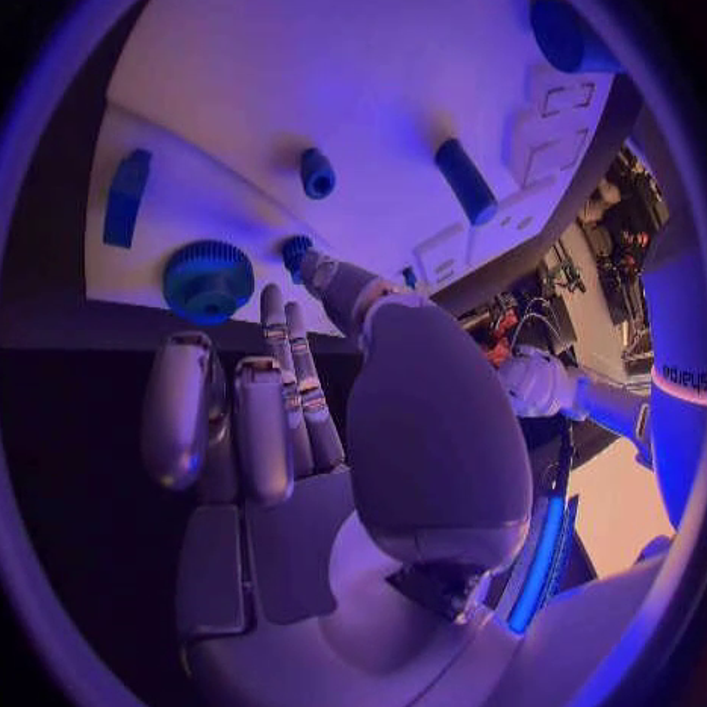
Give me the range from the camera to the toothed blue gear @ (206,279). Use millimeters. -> About 97mm.
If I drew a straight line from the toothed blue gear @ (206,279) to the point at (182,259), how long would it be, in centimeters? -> The distance is about 1.7cm.
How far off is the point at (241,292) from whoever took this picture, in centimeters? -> The camera is 12.4cm from the point at (241,292).
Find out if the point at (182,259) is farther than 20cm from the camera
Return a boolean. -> False
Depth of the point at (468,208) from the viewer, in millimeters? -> It's roughly 79mm from the lens.
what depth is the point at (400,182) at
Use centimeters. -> 9.9cm or so.
